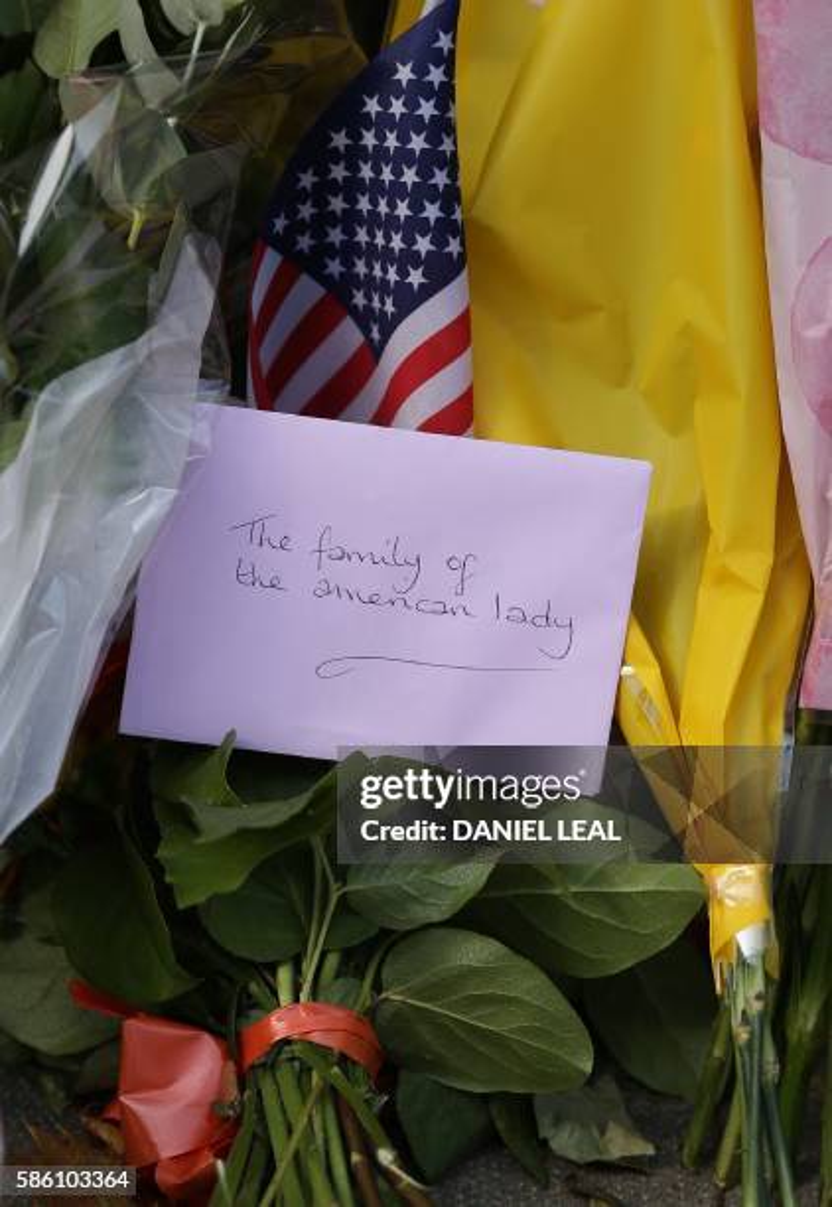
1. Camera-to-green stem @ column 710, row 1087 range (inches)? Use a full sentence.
Relative to the camera, the green stem @ column 710, row 1087 sits at a depth of 34.6 inches.
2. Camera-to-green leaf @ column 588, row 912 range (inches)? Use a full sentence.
Relative to the camera, the green leaf @ column 588, row 912 sits at a depth of 34.2 inches.
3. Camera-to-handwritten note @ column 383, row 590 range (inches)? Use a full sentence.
Relative to the camera, the handwritten note @ column 383, row 590 sits at a depth of 34.9 inches.
